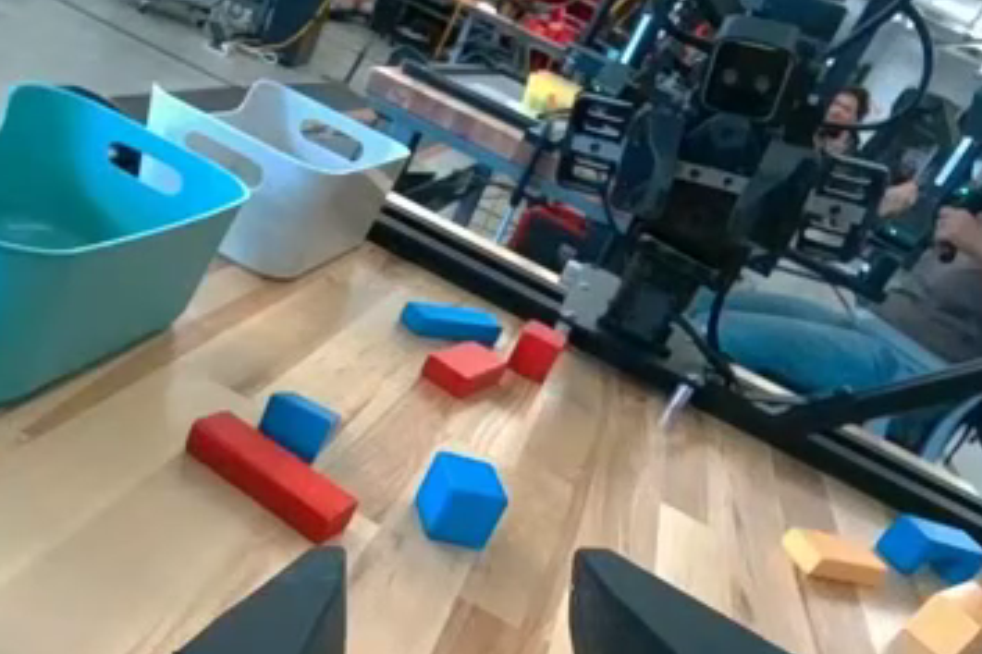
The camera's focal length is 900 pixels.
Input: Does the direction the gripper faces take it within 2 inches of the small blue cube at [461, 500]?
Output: No.
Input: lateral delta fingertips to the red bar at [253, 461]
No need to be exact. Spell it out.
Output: Left three inches.
